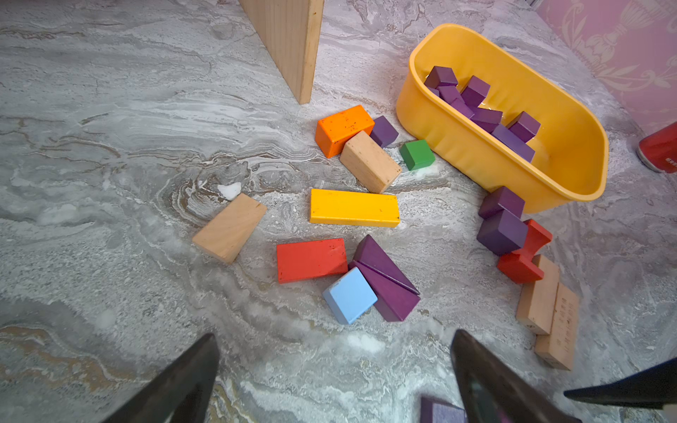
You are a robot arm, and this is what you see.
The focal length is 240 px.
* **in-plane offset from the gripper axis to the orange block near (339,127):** right by 0.2 inches, then up by 1.8 inches
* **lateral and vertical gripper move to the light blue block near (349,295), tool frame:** right by 0.4 inches, then down by 2.1 inches
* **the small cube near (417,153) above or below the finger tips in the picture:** above
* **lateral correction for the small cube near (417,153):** right
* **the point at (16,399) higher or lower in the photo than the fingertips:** lower
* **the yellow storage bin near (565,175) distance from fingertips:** 14.4 inches
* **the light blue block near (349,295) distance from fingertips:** 3.6 inches
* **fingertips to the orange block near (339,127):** 8.0 inches
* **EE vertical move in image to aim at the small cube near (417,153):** up
